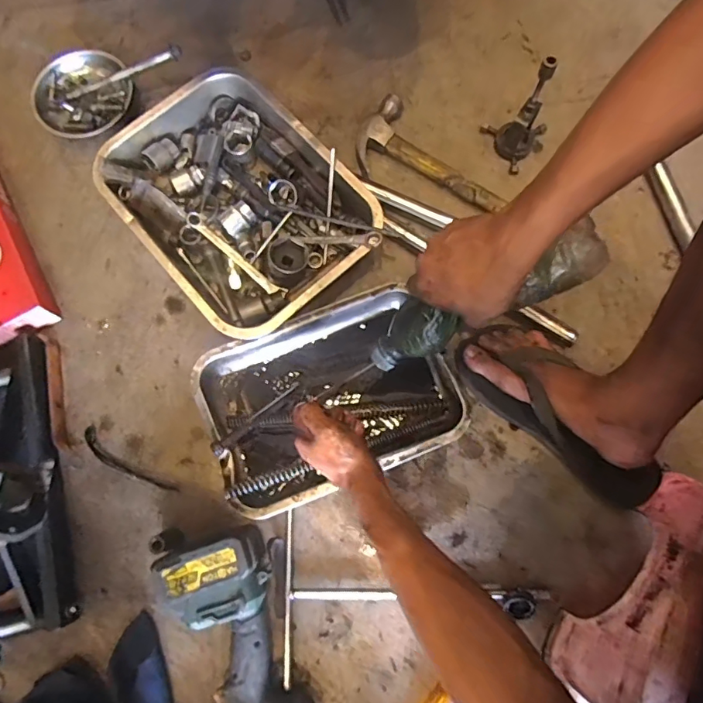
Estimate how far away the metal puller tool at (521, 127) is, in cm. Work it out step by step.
Edges: (555, 57), (484, 134)
Real size across the line of sight ≈ 13.8 cm
Size in the image = √((555 − 484)² + (134 − 57)²) = 105 px
Focal length ≈ 490 px
Distance = focal length × real size / size in the image = 490 × 13.8 / 105 = 64.4 cm
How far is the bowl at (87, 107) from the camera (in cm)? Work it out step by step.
Edges: (30, 94), (133, 94)
Real size across the line of sight ≈ 15.4 cm
Size in the image = 133 − 30 = 103 px
Distance = focal length × real size / size in the image = 490 × 15.4 / 103 = 73.3 cm
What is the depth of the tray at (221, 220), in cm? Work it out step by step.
Edges: (155, 105), (319, 297)
Real size across the line of sight ≈ 34.4 cm
Size in the image = √((319 − 155)² + (297 − 105)²) = 253 px
Distance = focal length × real size / size in the image = 490 × 34.4 / 253 = 66.6 cm
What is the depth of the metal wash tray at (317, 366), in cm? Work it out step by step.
Edges: (220, 467), (456, 376)
Real size across the line of sight ≈ 31.4 cm
Size in the image = √((456 − 220)² + (467 − 376)²) = 253 px
Distance = focal length × real size / size in the image = 490 × 31.4 / 253 = 60.8 cm
